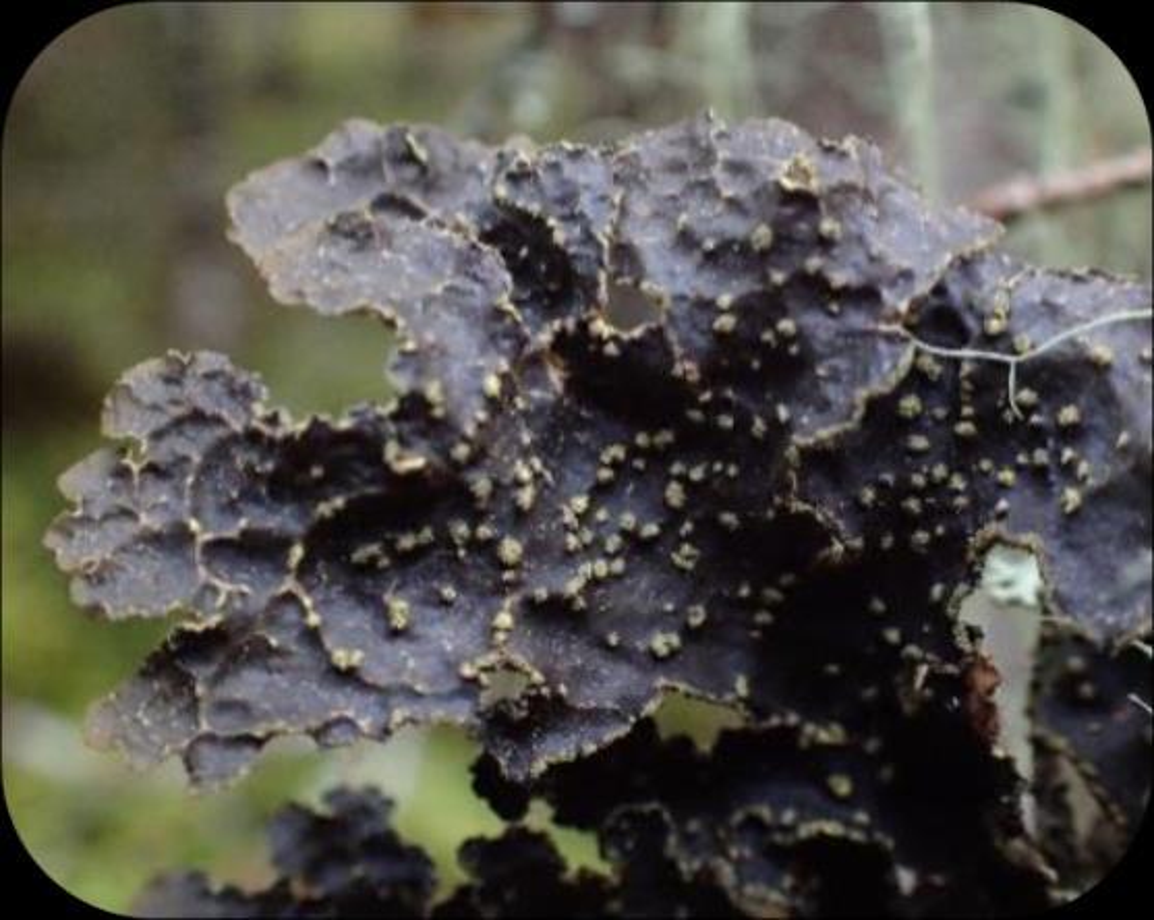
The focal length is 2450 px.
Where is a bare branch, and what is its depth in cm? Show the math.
Position in the image: (1063, 187)
Edges: (970, 206), (1148, 166)
Apparent span = √((1148 - 970)² + (206 - 166)²) = 182 px
Physical span ≈ 1.6 cm
Distance = focal length × physical span / apparent span = 2450 × 1.6 / 182 = 21.5 cm
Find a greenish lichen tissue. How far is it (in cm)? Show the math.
Position in the image: (645, 531)
Edges: (65, 490), (1134, 556)
Apparent span = √((1134 - 65)² + (556 - 490)²) = 1071 px
Physical span ≈ 6.7 cm
Distance = focal length × physical span / apparent span = 2450 × 6.7 / 1071 = 15.3 cm
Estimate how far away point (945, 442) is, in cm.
15.2
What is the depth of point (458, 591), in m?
0.152
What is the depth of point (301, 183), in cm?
15.8
